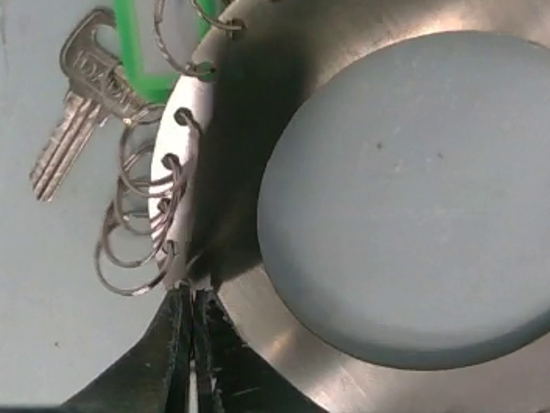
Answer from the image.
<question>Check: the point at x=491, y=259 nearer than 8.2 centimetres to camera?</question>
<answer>No.</answer>
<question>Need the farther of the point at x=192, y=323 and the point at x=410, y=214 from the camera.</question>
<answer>The point at x=410, y=214.</answer>
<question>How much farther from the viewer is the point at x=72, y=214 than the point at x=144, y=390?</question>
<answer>Approx. 7.6 centimetres.</answer>
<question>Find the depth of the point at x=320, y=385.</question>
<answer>Approx. 17.0 centimetres.</answer>
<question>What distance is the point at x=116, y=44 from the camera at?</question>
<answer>Approx. 14.2 centimetres.</answer>
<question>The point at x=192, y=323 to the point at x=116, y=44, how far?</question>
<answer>Approx. 6.9 centimetres.</answer>
